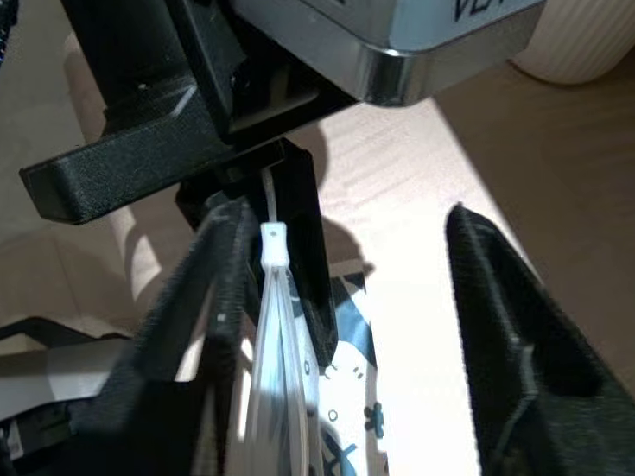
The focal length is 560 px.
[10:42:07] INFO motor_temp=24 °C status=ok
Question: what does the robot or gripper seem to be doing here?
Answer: reaching toward a clear, slender item by a black stand

Question: Can you measure the surface at [32, 18] to the surface at [330, 16]? (Unit: cm) No need to be exact.
Answer: Just about 150 cm.

Question: Distance from the surface at [603, 276] to the surface at [198, 43]? (Unit: cm) No need to be exact.
Answer: About 27 cm, straight-line.

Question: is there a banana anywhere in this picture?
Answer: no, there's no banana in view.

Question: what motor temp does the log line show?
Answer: the log line shows a motor temp of 24 °c.

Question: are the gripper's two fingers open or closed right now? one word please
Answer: open

Question: What distance separates the ribbed white cup @ [612, 3] from the surface at [58, 307]? (Unit: cm) No need to be exact.
Answer: They're about 103 cm apart.

Question: I want to know how far the ribbed white cup @ [612, 3] is from the camera. (Unit: cm) No need to be exact.
Answer: The ribbed white cup @ [612, 3] sits about 30 cm away.

